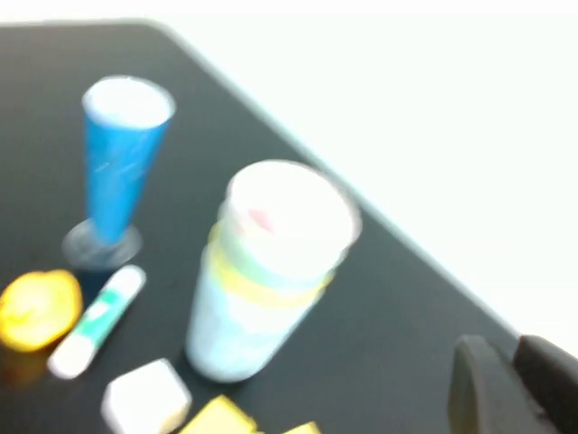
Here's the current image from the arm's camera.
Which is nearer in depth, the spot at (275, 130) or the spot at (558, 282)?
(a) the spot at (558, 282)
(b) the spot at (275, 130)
a
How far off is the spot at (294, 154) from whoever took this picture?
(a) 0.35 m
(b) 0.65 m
b
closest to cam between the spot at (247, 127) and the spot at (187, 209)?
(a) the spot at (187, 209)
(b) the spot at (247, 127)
a
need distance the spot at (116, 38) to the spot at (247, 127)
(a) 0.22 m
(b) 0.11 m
a
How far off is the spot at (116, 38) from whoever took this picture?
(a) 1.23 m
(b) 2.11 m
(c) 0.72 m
c
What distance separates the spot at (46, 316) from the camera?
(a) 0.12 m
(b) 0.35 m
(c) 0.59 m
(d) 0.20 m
b
